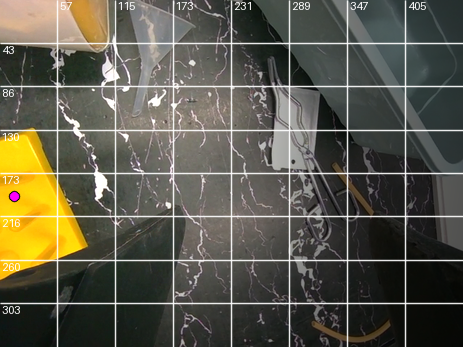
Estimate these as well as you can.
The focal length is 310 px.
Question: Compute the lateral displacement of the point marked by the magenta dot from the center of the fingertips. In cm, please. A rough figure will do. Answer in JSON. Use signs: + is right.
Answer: {"right_cm": -23}

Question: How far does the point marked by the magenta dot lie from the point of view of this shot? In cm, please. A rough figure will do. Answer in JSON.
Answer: {"answer_cm": 27}

